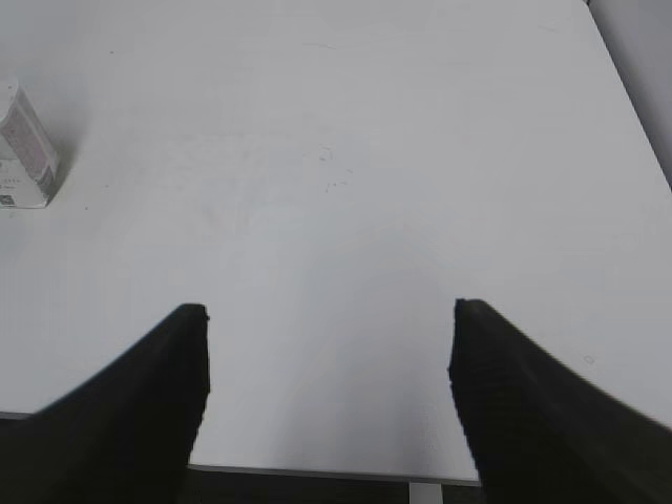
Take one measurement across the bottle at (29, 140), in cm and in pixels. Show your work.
Real size ≈ 8.9 cm
Edges: (29, 100), (29, 208)
Size in the image = 208 − 100 = 108 px
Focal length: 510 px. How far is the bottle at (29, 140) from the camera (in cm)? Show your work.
Distance from the camera = focal length × real size ÷ size in the image = 510 × 8.9 ÷ 108 = 42.0 cm
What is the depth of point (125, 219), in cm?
43.3
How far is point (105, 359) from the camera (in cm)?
36.2
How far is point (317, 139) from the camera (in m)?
0.502
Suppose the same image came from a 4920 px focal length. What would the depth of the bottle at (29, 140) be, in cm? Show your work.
Distance from the camera = focal length × real size ÷ size in the image = 4920 × 8.9 ÷ 108 = 405.4 cm
